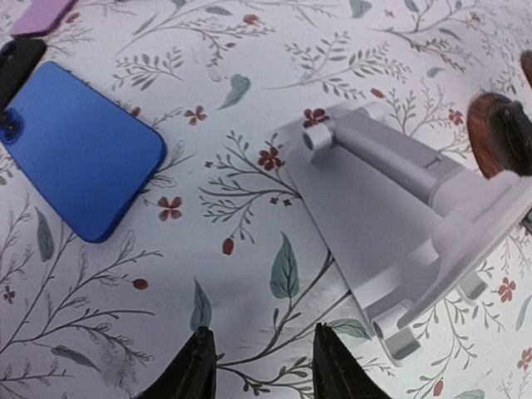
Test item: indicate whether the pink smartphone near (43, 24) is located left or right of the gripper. Left
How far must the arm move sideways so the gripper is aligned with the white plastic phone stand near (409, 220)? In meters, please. Right by 0.078 m
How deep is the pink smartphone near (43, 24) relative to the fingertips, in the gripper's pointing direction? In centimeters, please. 15.8 cm
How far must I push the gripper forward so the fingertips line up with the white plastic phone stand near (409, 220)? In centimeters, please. 5.8 cm
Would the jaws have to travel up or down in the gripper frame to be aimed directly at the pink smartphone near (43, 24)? Up
